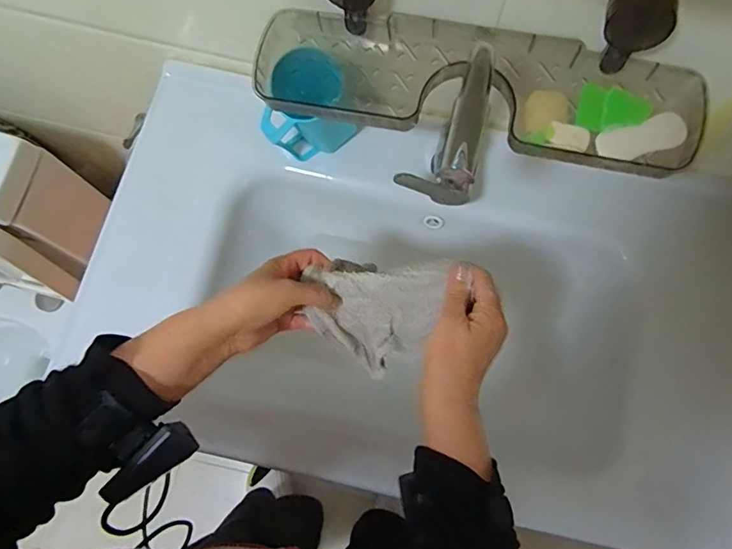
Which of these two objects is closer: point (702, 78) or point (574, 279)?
point (702, 78)

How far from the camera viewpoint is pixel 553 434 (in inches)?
23.91

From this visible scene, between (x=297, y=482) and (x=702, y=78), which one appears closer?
(x=702, y=78)

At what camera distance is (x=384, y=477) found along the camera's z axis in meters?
0.537

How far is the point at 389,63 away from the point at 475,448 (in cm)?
40.0

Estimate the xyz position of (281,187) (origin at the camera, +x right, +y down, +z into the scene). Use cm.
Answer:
(-11.0, -11.3, 64.8)

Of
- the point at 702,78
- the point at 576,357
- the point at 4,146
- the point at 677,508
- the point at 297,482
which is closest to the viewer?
the point at 702,78

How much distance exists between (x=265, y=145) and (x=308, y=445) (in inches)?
14.73

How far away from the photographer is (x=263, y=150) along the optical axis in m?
0.633

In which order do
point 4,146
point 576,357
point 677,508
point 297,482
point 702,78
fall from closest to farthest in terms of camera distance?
point 702,78 < point 677,508 < point 576,357 < point 4,146 < point 297,482

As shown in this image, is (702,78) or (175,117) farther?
(175,117)

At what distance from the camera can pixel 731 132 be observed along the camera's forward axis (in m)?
0.526

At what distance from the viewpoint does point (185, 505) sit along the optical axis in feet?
4.239

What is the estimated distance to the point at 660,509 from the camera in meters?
0.533

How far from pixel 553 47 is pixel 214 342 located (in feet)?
1.448

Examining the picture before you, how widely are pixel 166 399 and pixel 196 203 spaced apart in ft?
1.042

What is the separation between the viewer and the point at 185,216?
2.069ft

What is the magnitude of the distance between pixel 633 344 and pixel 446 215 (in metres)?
0.288

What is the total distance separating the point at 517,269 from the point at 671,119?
25.5cm

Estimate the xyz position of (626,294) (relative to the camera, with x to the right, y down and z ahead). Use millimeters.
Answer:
(339, 27, 620)

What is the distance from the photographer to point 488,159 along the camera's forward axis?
0.633 m

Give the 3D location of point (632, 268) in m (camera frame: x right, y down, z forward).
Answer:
(0.346, -0.007, 0.621)

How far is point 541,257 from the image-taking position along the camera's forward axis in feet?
2.158
